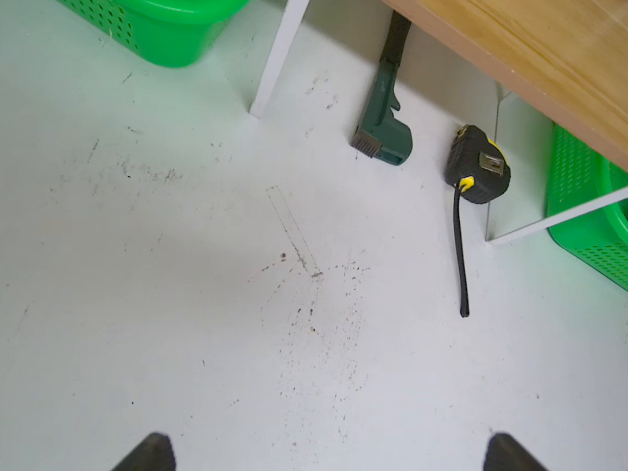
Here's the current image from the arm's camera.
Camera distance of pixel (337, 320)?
31.2 centimeters.
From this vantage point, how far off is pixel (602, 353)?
41.5 centimeters.
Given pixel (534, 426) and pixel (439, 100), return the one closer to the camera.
Pixel (534, 426).
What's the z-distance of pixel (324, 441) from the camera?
27.8 centimeters.
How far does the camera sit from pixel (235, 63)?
35.5 centimeters.
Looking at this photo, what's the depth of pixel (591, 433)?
37.4 centimeters.
